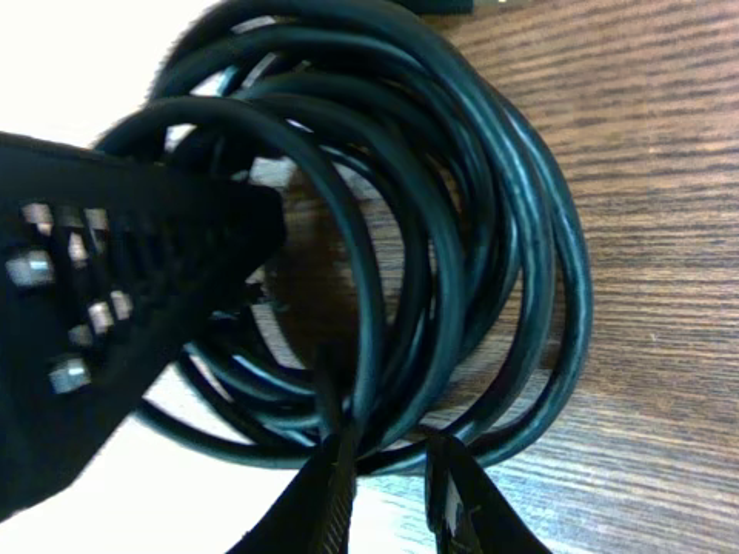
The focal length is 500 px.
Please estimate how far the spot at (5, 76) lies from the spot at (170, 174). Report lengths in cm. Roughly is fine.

roughly 22cm

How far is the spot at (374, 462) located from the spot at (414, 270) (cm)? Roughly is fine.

roughly 5cm

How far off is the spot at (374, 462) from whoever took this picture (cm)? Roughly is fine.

roughly 12cm

